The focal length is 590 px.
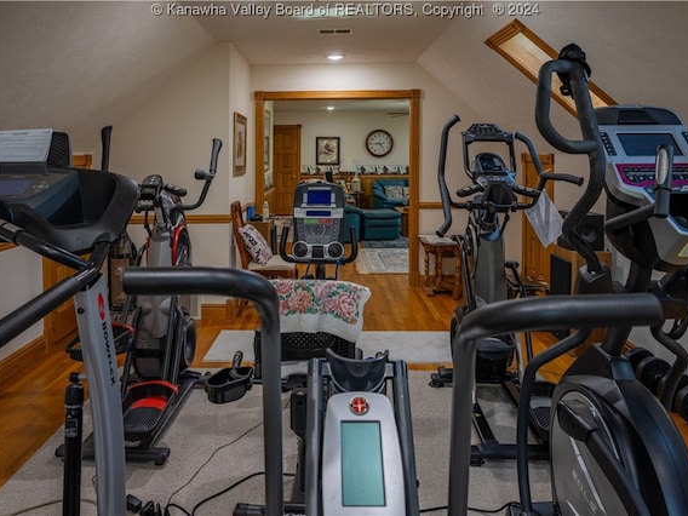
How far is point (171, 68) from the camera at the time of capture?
179 inches

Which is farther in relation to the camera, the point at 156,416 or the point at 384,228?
the point at 384,228

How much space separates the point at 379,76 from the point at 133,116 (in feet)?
8.01

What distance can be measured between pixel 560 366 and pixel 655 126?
2.43 meters

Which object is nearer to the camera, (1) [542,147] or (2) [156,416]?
(2) [156,416]

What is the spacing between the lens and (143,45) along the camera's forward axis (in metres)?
3.68

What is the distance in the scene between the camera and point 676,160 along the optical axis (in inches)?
63.1

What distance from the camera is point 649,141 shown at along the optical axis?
1671 mm

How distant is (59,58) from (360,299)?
1952mm

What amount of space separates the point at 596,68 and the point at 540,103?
2.01 m

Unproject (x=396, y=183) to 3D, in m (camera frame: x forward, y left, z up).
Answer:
(11.33, -1.00, 1.42)

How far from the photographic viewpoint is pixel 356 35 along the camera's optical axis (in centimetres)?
474

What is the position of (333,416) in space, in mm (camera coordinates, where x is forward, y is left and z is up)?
(1466, 25, -389)

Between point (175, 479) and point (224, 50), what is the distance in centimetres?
356

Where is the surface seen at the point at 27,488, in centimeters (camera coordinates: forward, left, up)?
(233, 124, -90)

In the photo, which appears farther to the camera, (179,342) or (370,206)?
(370,206)

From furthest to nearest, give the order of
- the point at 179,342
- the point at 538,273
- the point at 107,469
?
the point at 538,273, the point at 179,342, the point at 107,469

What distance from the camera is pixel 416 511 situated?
1.35 m

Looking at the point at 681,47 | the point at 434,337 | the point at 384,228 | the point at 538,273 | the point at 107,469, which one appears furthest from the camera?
the point at 384,228

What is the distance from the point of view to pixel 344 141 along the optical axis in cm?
1201

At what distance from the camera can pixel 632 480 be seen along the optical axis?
142cm

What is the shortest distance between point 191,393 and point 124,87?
2201 millimetres

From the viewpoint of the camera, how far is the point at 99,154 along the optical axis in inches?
187
